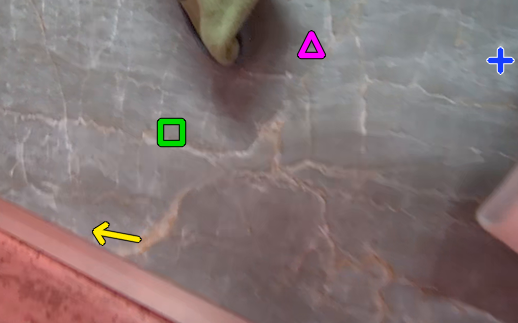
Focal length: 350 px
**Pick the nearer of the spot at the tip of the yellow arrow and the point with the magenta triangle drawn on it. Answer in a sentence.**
Closer: the point with the magenta triangle drawn on it

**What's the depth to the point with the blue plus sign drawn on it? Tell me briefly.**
14.0 cm.

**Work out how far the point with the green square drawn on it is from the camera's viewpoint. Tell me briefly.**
Somewhere near 17.7 cm.

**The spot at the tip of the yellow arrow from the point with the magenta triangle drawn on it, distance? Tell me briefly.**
Looks like 14.8 cm.

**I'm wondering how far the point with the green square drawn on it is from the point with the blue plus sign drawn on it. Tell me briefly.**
About 14.3 cm apart.

